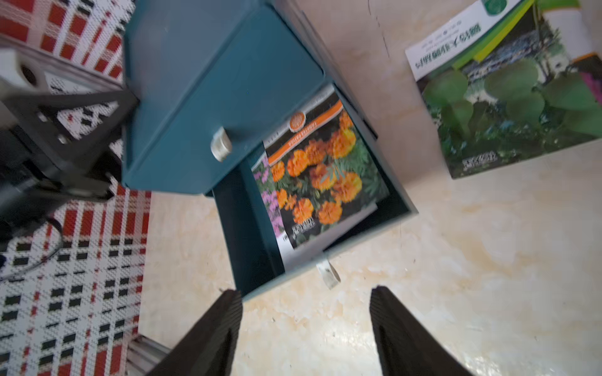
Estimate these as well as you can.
Prompt: Q: how far are the fingertips from the open drawer at pixel (x=248, y=227)?
Response: 177mm

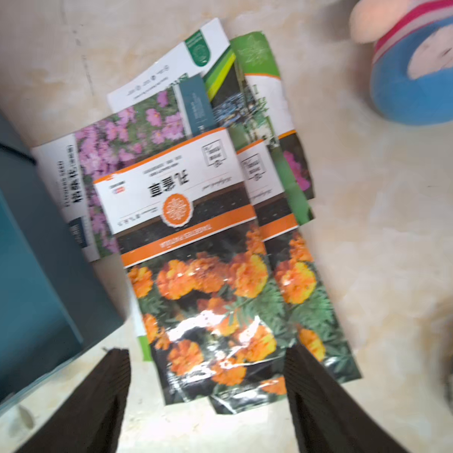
Prompt: Q: how far are the fingertips from the seed bags at pixel (x=191, y=242)?
Response: 101mm

